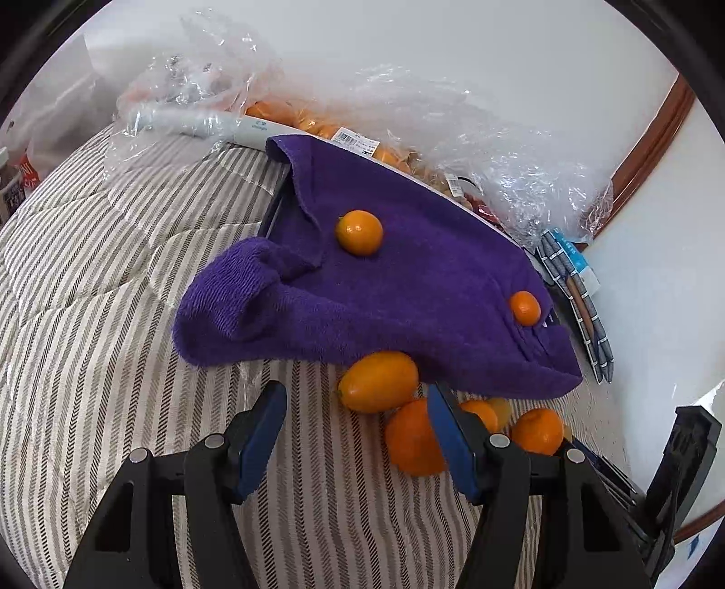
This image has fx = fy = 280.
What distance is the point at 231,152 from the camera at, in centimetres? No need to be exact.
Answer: 23
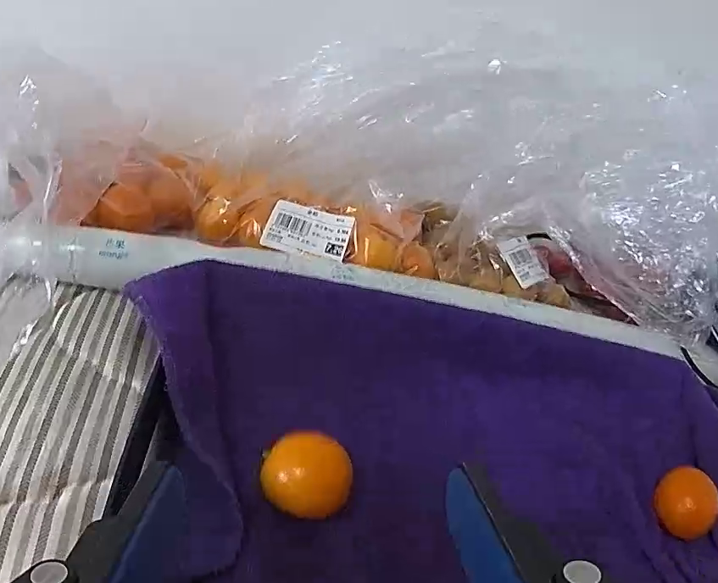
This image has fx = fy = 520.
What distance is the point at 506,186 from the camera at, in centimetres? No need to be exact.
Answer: 38
